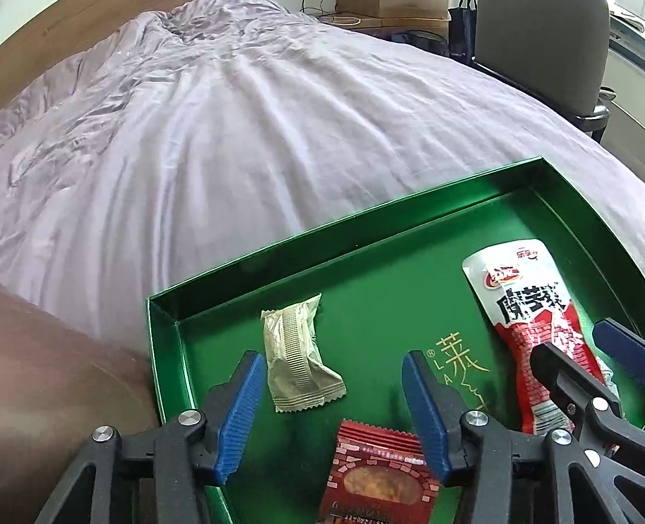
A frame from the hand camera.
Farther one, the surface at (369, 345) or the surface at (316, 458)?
Between the surface at (369, 345) and the surface at (316, 458), the more distant from the lens is the surface at (369, 345).
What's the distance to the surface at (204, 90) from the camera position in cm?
The depth of the surface at (204, 90) is 36.3 centimeters.
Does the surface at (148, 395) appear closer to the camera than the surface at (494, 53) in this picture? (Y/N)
Y
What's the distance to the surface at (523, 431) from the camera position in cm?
From where the picture was taken, the surface at (523, 431) is about 11.2 centimeters away.
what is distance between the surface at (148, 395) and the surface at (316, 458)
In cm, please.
The surface at (316, 458) lies at a distance from the surface at (148, 395) of about 8.9 centimeters.
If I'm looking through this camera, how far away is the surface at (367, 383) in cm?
The camera's distance to the surface at (367, 383) comes out to 14.7 centimeters.
